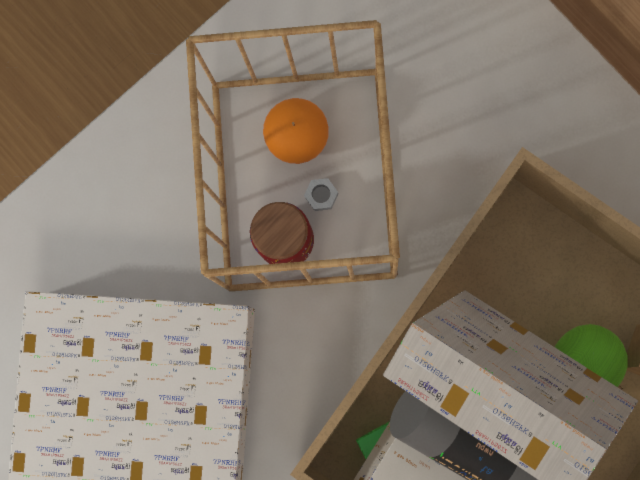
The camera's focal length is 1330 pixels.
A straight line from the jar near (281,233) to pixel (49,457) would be 0.3 m long.
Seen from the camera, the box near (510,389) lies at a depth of 1.2 m.
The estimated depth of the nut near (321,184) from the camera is 1.4 m.
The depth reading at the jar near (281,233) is 1.4 m.
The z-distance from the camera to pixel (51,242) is 1.5 m.
